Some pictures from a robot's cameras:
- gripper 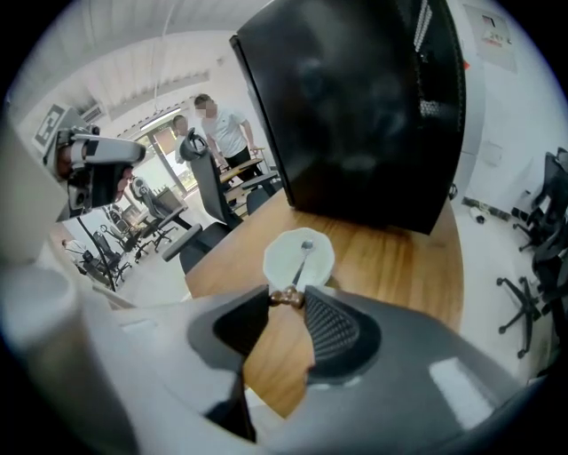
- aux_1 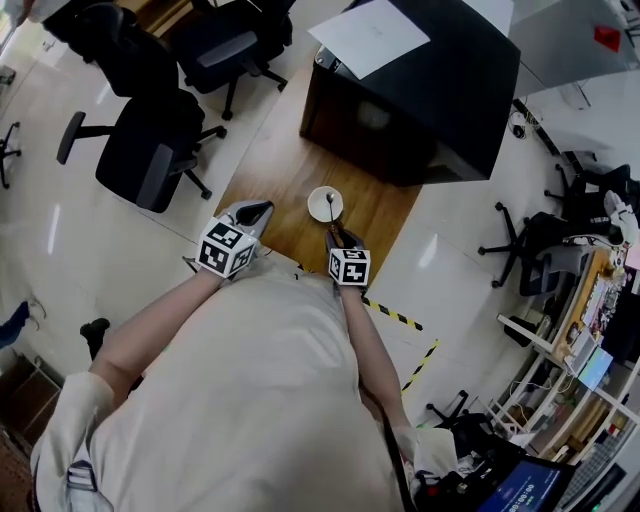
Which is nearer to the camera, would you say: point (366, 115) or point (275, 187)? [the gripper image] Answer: Point (366, 115)
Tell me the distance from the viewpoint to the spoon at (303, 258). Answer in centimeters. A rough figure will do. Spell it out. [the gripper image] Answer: Twenty-two centimetres
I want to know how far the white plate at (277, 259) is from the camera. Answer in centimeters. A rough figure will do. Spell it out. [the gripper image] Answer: Twenty-two centimetres
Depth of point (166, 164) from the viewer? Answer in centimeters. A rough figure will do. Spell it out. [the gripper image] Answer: Three hundred twelve centimetres
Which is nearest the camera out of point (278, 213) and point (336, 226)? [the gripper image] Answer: Point (336, 226)
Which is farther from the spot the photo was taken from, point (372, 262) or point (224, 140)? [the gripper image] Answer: Point (224, 140)
